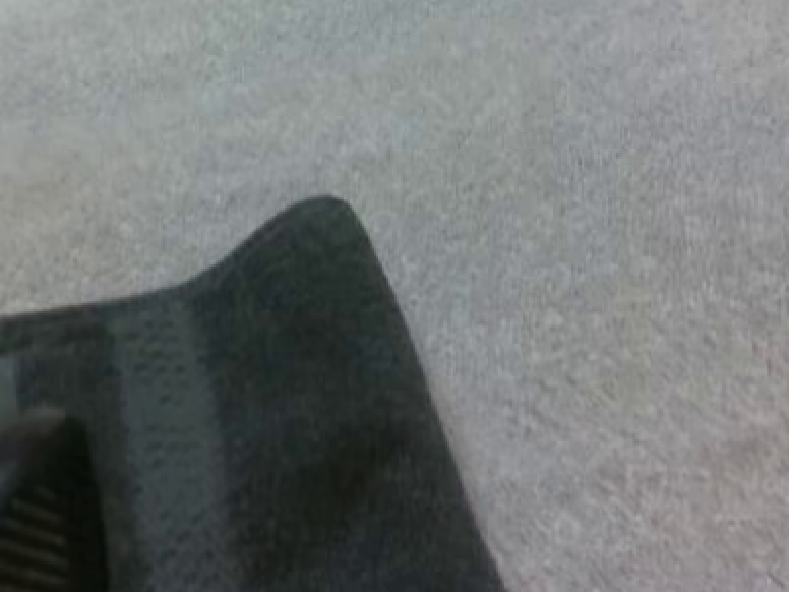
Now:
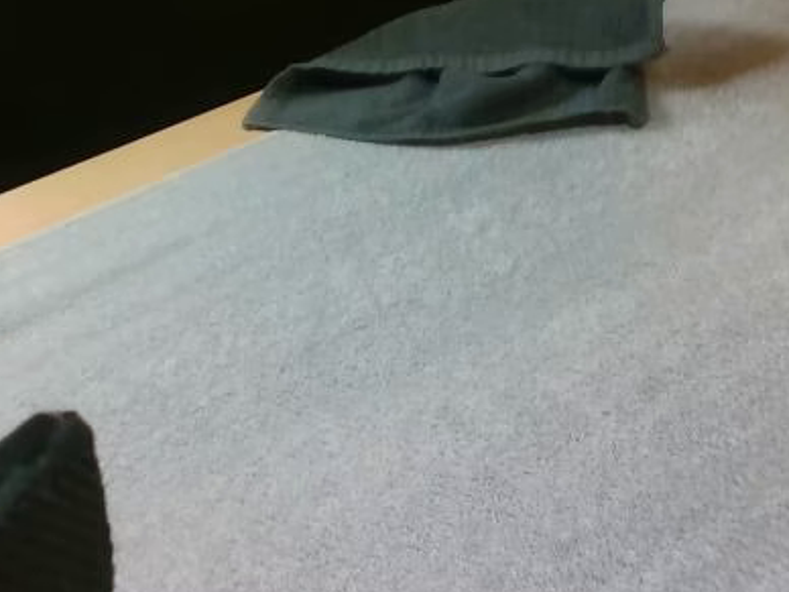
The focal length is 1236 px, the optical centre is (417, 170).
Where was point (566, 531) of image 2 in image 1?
out of view
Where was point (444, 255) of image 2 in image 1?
out of view
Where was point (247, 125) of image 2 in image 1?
out of view
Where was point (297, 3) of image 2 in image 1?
out of view
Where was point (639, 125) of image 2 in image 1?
out of view
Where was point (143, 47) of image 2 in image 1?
out of view
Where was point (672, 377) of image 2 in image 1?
out of view
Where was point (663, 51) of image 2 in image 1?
out of view
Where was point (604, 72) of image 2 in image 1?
out of view
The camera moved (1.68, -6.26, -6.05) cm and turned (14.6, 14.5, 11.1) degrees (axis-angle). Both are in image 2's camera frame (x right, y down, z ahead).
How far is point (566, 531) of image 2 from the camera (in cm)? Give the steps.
Same point in image 1: out of view, so can't triangulate
Depth ≈ 46.5 cm
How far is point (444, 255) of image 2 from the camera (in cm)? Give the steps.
Same point in image 1: out of view, so can't triangulate
Depth ≈ 61.5 cm
